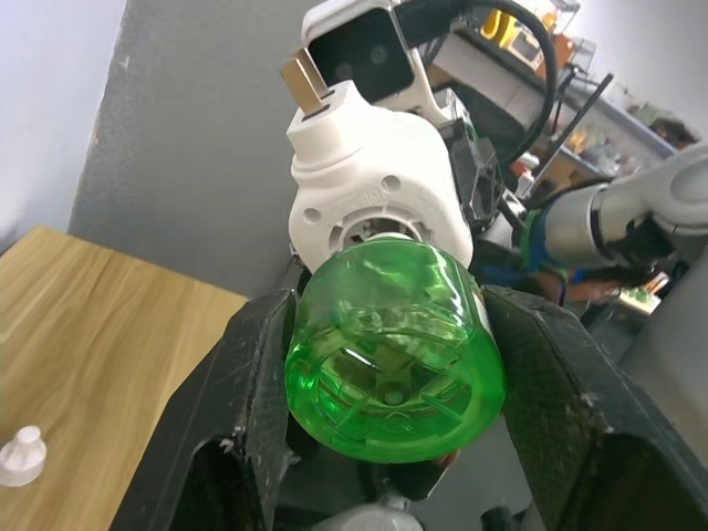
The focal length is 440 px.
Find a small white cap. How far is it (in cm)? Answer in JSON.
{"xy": [22, 456], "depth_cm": 29.4}
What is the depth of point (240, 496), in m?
0.062
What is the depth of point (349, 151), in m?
0.119
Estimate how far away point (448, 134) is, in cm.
18.1
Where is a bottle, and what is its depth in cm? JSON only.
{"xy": [393, 355], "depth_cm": 8.6}
